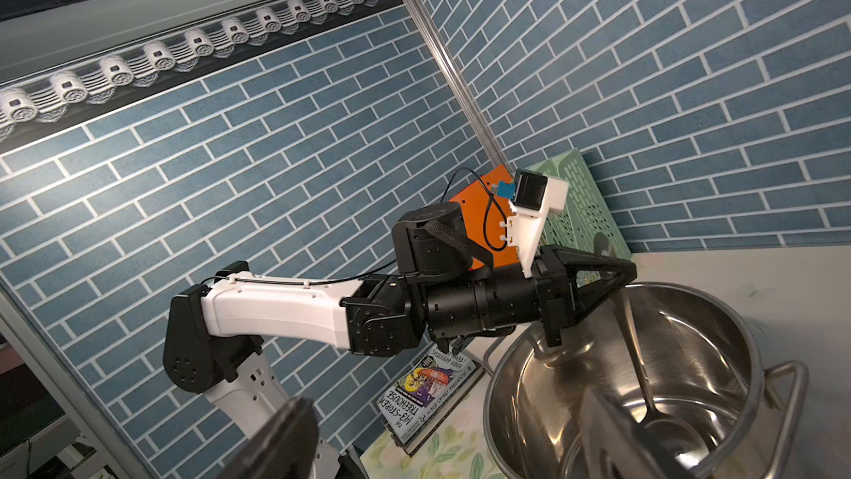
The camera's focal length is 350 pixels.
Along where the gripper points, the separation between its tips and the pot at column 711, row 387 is 20.5cm.
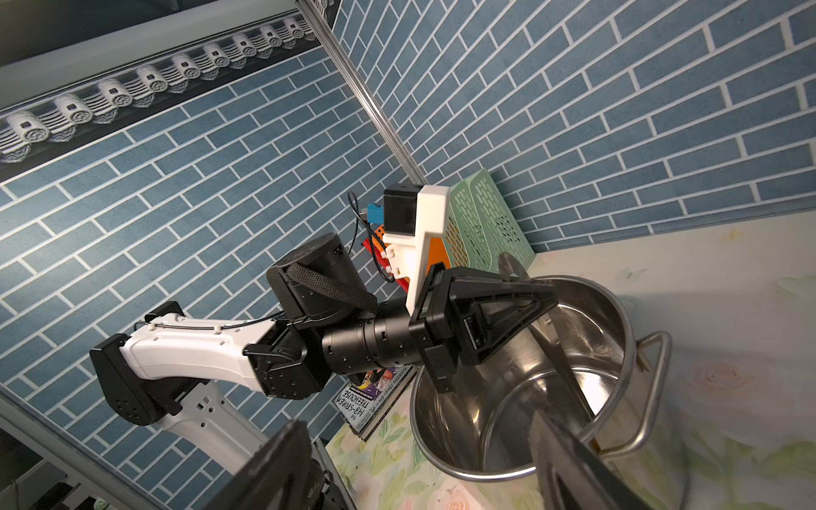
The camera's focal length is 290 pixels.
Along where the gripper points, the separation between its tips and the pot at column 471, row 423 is 22.4cm.
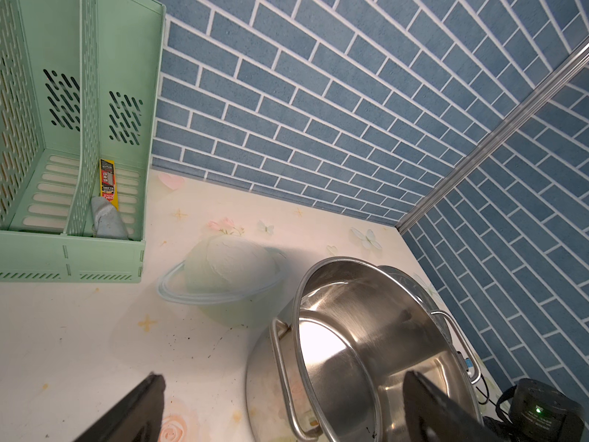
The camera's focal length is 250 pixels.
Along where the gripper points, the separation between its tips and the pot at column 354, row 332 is 26.1cm.
